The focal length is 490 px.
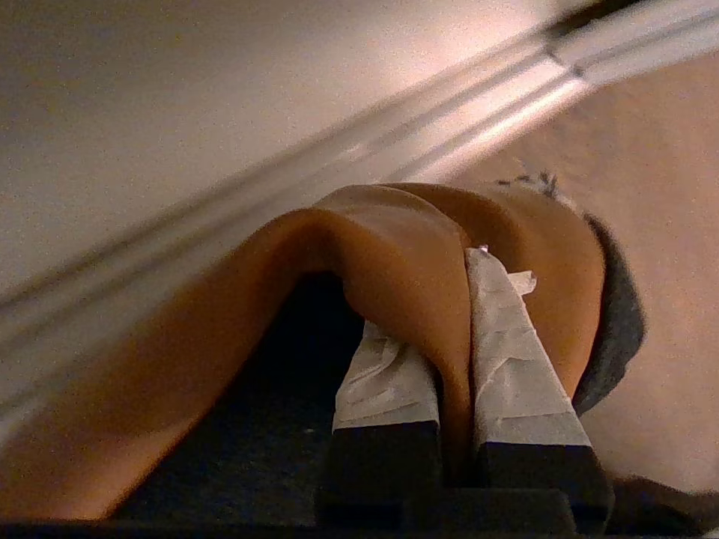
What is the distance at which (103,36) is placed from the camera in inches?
16.54

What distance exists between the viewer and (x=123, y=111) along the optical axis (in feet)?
1.410

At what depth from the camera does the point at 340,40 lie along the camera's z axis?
511 mm

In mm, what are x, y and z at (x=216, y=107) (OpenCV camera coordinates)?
(-132, -151, 463)

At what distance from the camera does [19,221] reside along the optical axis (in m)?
0.402

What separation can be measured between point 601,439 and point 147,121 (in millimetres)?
831

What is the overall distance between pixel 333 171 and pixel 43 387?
327 millimetres

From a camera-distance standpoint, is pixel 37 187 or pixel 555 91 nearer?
pixel 37 187

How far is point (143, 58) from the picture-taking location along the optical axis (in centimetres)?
43.4

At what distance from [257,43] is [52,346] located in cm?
32.8

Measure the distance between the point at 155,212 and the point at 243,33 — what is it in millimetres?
190

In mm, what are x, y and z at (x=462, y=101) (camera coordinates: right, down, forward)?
(128, -207, 591)

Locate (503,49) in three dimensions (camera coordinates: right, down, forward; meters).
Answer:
(0.185, -0.282, 0.609)

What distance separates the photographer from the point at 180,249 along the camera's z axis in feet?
1.497

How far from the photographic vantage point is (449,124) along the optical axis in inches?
22.97

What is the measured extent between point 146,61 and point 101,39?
0.036 meters

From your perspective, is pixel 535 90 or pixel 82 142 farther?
pixel 535 90

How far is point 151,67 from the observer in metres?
0.438

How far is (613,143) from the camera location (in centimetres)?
83.0

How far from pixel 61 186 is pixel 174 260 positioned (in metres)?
0.105
